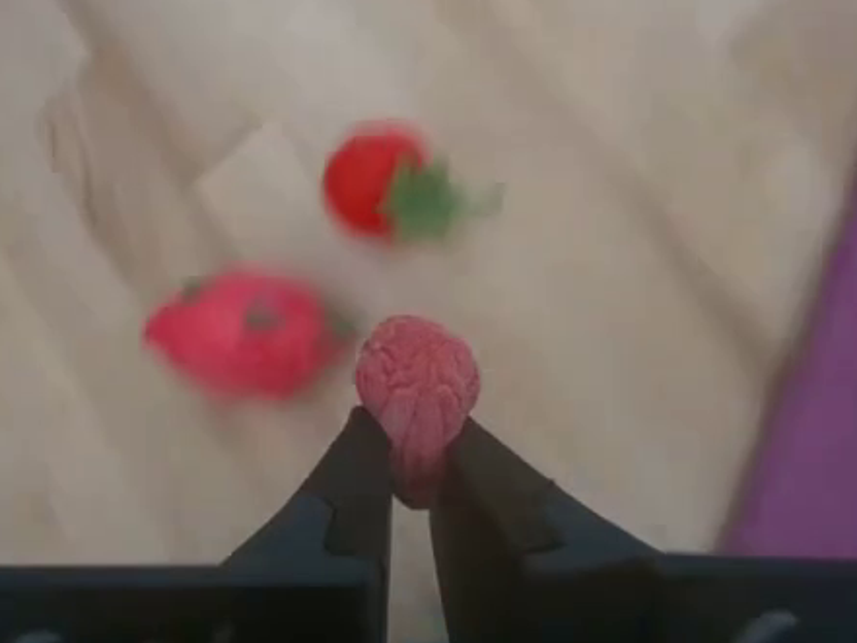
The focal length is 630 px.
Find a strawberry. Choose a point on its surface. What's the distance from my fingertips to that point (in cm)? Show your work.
Where the fingertips would meet: at (411, 425), depth ~ 10.9 cm
Strawberry: at (245, 333), depth ~ 21.0 cm
Ahead = object depth - fingertip depth = 21.0 - 10.9 = 10.1 cm
Right of the fingertips ~ -4.5 cm
Down from the fingertips ~ -1.3 cm
Straight-line distance = sqrt(ahead**2 + right**2 + down**2) = sqrt(10.1**2 + (-4.5)**2 + (-1.3)**2) = 11.1 cm
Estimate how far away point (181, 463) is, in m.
0.268
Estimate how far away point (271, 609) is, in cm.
3.5
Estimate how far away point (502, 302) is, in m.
0.227
